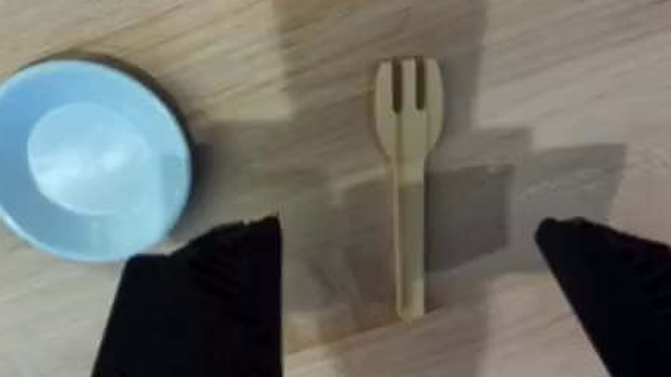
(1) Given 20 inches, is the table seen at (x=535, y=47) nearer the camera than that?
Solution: Yes.
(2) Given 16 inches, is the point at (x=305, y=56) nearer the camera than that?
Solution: Yes.
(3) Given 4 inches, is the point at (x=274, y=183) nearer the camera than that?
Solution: No.
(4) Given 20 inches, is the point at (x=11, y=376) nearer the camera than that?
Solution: Yes.
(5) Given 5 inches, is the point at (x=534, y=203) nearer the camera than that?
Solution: No.
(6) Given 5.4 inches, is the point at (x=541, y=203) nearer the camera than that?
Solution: No.
